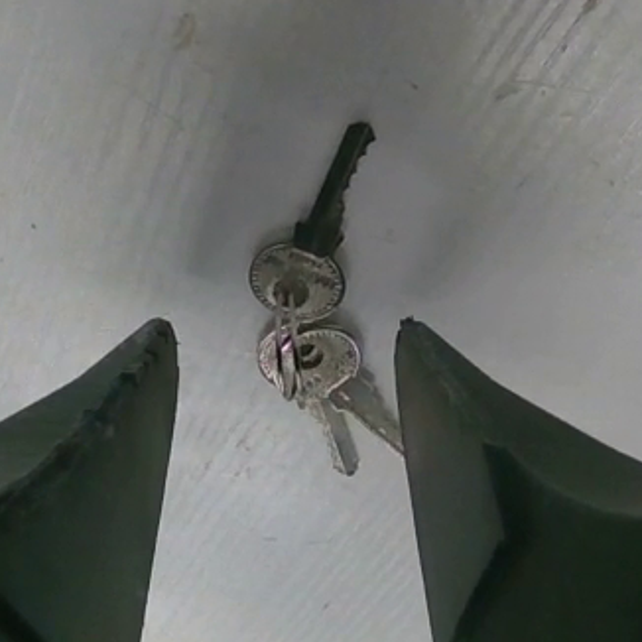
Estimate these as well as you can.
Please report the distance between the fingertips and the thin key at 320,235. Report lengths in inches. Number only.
0.8
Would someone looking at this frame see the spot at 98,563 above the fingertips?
no
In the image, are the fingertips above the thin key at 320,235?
no
